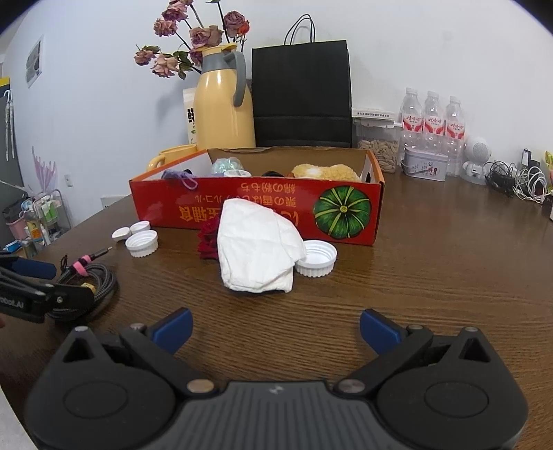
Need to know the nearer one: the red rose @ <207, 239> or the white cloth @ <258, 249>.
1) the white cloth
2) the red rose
1
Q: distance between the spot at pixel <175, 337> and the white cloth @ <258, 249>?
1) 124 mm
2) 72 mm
1
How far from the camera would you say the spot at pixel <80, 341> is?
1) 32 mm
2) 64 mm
2
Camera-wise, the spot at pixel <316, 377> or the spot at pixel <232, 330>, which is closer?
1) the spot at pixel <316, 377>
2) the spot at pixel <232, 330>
1
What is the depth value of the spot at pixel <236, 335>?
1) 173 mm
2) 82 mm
1
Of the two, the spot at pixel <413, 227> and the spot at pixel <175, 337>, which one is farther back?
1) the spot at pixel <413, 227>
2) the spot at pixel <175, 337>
1
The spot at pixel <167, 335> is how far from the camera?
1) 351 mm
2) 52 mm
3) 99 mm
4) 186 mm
3
